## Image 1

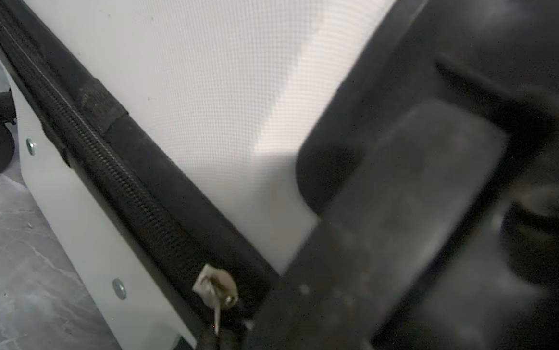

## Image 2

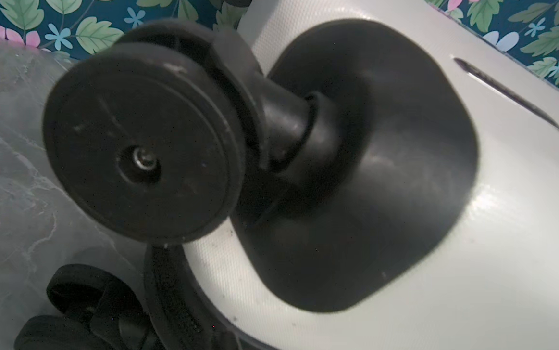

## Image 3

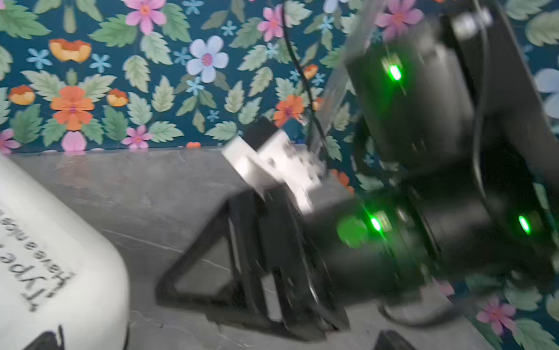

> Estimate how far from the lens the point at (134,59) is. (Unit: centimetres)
55.0 centimeters
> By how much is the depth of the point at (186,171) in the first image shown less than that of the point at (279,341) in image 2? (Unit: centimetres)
2.4 centimeters
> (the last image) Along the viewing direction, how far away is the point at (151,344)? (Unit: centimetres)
36.4 centimeters
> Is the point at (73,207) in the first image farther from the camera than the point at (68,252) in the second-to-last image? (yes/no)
no
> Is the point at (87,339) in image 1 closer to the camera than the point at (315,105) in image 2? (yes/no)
no
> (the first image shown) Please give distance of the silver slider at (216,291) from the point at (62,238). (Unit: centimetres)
16.5 centimeters
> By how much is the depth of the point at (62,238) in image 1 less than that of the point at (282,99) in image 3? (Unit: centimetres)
57.4 centimeters
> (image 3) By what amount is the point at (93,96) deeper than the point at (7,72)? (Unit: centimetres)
9.3 centimeters
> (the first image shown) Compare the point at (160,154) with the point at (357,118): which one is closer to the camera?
the point at (357,118)
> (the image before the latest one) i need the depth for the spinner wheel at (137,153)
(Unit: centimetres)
8.7 centimeters
